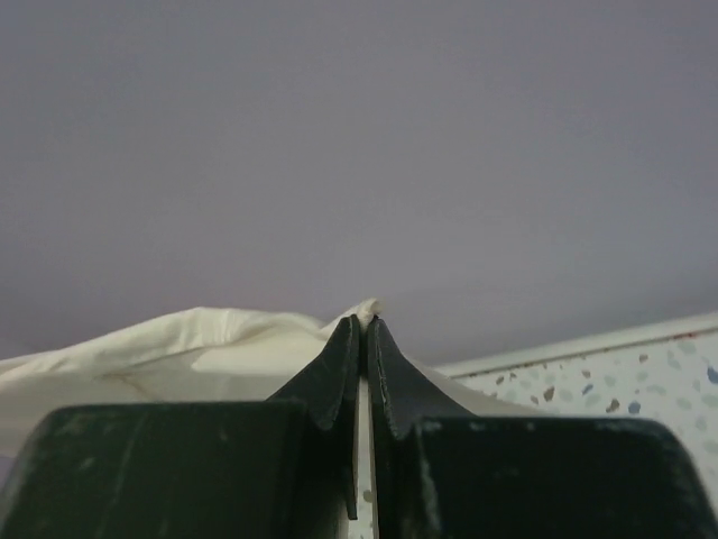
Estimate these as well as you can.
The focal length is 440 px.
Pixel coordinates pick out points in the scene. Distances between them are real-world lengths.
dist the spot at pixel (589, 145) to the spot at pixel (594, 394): 325 mm.
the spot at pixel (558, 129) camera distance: 346 mm.
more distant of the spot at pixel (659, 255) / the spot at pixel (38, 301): The spot at pixel (38, 301).
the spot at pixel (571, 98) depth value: 324 mm.
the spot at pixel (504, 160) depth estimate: 373 mm.
